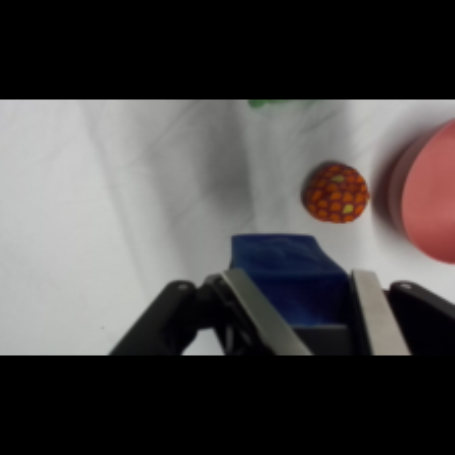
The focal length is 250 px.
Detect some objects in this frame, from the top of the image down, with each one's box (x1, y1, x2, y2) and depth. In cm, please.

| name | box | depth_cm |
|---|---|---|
| pink bowl | [388, 120, 455, 264] | 32.8 |
| orange patterned ball | [303, 165, 370, 223] | 27.7 |

